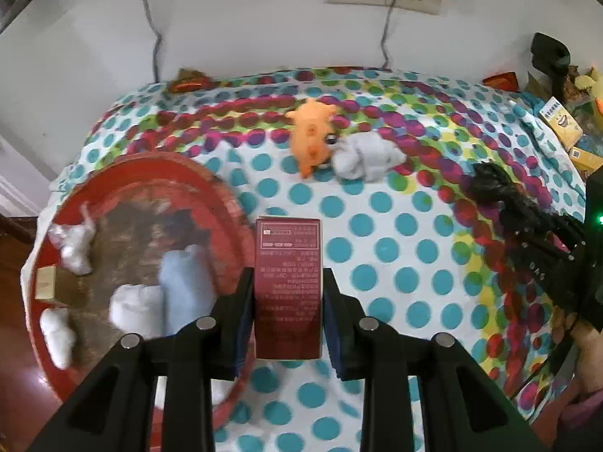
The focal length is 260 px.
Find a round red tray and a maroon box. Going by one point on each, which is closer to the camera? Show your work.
Round red tray: pixel (150, 203), depth ≈ 27.7 cm
Maroon box: pixel (289, 269), depth ≈ 10.4 cm
Depths: 10.4 < 27.7
Closer to the camera: maroon box
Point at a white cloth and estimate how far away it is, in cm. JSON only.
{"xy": [366, 156], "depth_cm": 22.5}
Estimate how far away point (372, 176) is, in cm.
25.0
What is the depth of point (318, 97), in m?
0.33
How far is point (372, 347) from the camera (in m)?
0.06
